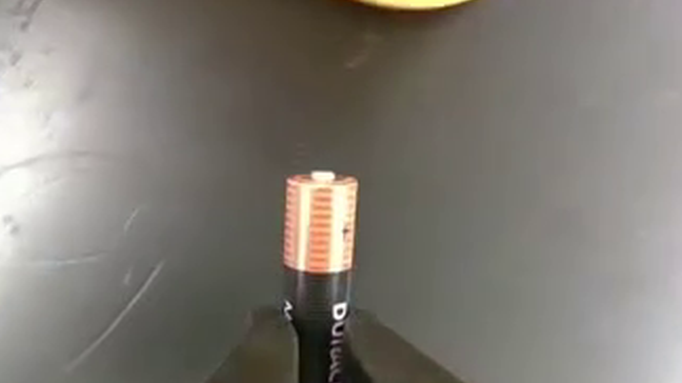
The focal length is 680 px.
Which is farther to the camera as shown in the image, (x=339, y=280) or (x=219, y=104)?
(x=219, y=104)

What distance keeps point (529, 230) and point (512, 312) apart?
2.7 cm

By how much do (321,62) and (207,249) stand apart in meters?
0.066

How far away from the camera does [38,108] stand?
17.4 centimetres

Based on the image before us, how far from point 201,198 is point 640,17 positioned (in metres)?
0.167

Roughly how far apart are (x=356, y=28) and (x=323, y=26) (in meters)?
0.011

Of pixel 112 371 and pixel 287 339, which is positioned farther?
pixel 112 371

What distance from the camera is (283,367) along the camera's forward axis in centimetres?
8.1

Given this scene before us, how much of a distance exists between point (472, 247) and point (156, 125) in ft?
0.334

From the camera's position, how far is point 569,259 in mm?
225

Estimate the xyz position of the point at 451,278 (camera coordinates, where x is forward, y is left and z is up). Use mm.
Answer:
(211, -32, -27)

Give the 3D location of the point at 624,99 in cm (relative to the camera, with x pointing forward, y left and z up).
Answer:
(24.3, -9.3, 3.0)

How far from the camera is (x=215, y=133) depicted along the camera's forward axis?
191 mm

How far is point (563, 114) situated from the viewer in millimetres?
234

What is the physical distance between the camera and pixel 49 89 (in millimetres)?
177

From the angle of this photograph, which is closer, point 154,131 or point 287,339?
point 287,339

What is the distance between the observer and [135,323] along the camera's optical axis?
0.571ft

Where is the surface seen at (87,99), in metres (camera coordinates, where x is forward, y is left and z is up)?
(0.180, 0.069, 0.025)

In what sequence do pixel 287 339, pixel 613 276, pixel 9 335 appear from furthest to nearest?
pixel 613 276
pixel 9 335
pixel 287 339

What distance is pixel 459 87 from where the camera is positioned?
0.727ft

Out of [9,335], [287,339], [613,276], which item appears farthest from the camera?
[613,276]

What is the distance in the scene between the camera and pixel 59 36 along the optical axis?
7.11 inches

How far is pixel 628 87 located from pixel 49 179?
0.190 meters
